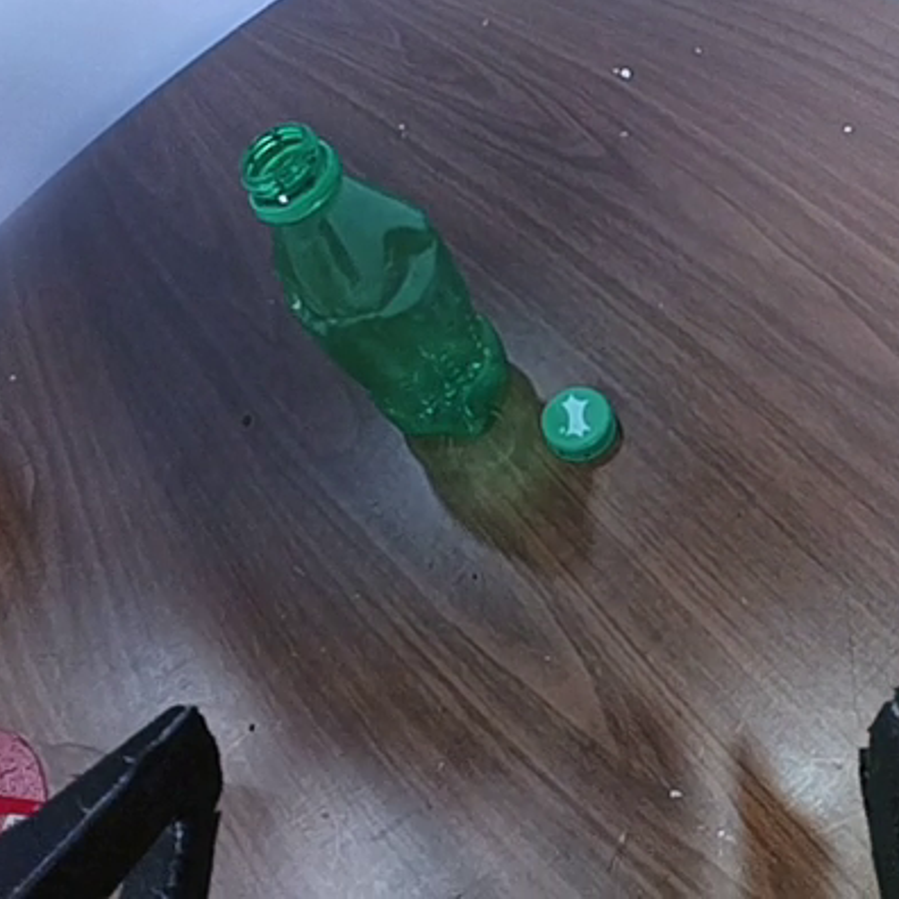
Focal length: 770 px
> In a mirror-image copy of this photo, is the green bottle located at (x=375, y=287) to the left or right of the green cap located at (x=577, y=421)?
right
> If the gripper moved sideways into the green bottle located at (x=375, y=287), which side of the gripper, right or left, would trail behind the contact, as the camera sees it?
right
